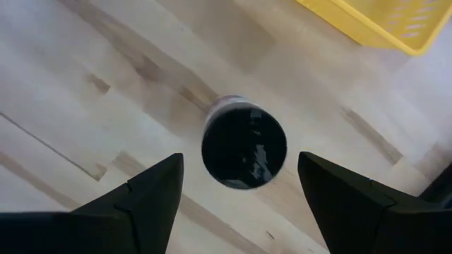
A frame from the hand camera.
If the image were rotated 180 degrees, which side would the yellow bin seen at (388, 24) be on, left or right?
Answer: Left
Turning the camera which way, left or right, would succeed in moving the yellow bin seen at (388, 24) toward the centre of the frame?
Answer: Right
